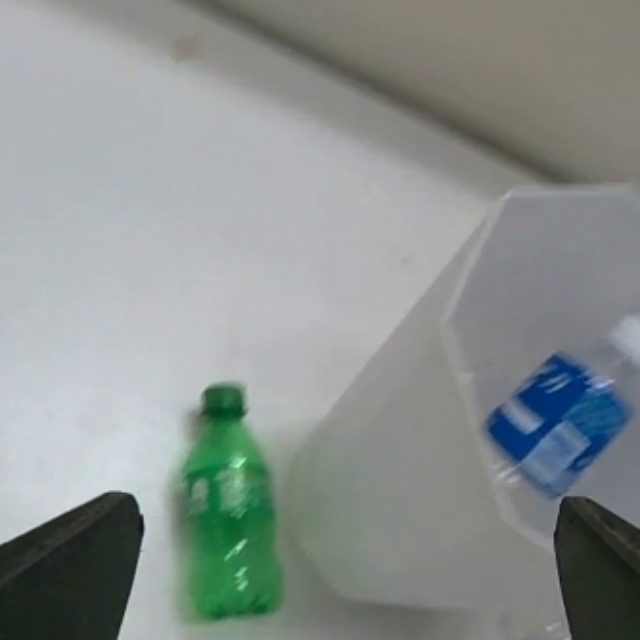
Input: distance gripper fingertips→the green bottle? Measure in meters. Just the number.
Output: 0.353
